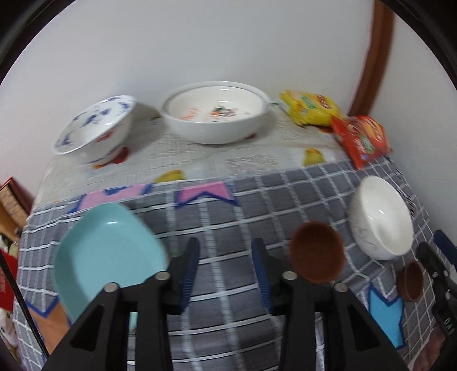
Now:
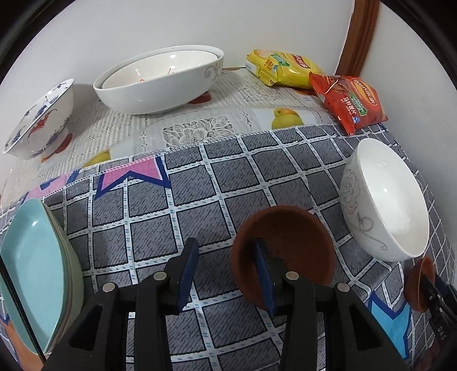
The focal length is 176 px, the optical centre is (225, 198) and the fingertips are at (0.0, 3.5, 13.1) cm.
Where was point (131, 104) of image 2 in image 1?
[196, 136]
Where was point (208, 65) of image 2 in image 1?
[260, 114]
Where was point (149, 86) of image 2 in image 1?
[216, 126]
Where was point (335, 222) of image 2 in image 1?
[345, 234]
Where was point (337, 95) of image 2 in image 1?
[351, 136]
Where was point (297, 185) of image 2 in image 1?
[322, 208]
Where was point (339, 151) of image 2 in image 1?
[350, 183]
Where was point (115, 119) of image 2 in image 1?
[173, 142]
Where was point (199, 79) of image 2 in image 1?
[252, 123]
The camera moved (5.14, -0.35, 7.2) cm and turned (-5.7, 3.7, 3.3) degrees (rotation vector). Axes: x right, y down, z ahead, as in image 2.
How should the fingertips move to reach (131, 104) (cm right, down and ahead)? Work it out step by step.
Same point in image 1: (196, 136)
Lens distortion: too large to triangulate
Depth ≈ 16.2 cm
Right of the camera ≈ -10.9 cm
Down from the camera ≈ -11.0 cm
From the fingertips = (right, down, depth) - fingertips = (-10.9, -11.0, 16.2) - (0.0, 3.5, 13.1) = (-10.9, -14.5, 3.1) cm
Is that point where the fingertips would close? no
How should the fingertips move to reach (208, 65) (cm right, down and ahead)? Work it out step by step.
Same point in image 1: (260, 114)
Lens distortion: too large to triangulate
Depth ≈ 15.7 cm
Right of the camera ≈ -2.0 cm
Down from the camera ≈ -15.2 cm
From the fingertips = (right, down, depth) - fingertips = (-2.0, -15.2, 15.7) - (0.0, 3.5, 13.1) = (-2.0, -18.7, 2.6) cm
Is that point where the fingertips would close? no
